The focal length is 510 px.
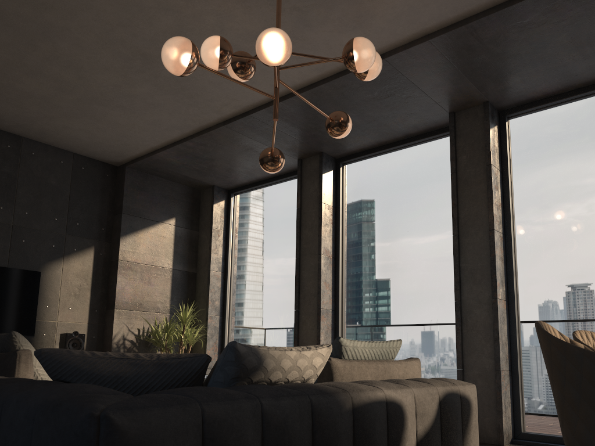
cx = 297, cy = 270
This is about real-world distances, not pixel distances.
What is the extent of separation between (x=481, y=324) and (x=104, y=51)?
12.6ft

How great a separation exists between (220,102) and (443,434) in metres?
3.81

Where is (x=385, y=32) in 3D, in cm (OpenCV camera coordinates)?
(65, -175, 379)

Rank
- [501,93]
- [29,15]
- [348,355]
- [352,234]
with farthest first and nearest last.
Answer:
[352,234]
[501,93]
[29,15]
[348,355]

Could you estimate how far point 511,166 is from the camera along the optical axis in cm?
473

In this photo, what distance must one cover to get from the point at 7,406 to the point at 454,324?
421cm

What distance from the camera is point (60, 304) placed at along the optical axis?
232 inches

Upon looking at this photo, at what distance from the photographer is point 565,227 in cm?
436

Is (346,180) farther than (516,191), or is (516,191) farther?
(346,180)

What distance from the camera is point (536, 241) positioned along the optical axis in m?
4.49

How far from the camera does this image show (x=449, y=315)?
16.2ft

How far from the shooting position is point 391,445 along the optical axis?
1832mm

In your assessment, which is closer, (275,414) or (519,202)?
(275,414)

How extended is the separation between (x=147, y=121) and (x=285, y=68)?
2737 mm

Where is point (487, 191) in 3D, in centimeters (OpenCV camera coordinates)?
(169, -70, 457)

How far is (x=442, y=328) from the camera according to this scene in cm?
495

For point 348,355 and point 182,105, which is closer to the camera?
point 348,355

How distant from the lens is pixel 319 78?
14.5 feet

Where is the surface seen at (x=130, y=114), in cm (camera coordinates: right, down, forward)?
(-168, -157, 516)

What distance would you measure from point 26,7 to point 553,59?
391 centimetres

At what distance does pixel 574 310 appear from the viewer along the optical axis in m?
4.22

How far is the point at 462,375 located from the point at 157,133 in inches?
157

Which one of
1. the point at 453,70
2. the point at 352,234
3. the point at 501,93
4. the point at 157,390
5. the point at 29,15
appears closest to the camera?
the point at 157,390
